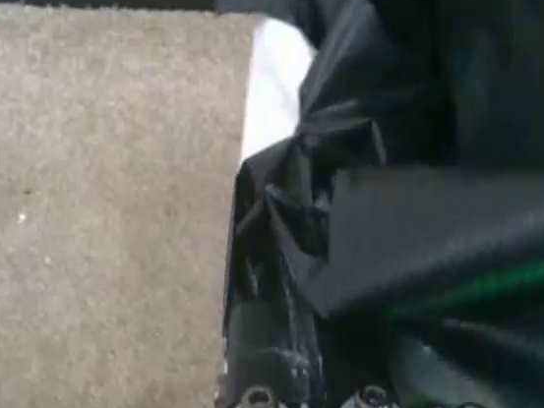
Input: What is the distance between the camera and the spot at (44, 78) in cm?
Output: roughly 45.2 cm
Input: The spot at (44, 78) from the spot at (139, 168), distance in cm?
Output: roughly 12.0 cm
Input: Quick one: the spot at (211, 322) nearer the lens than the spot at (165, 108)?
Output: yes
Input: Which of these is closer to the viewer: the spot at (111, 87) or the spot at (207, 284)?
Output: the spot at (207, 284)
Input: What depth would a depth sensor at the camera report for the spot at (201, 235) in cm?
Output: roughly 41.2 cm
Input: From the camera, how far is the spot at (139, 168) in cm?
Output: roughly 42.9 cm
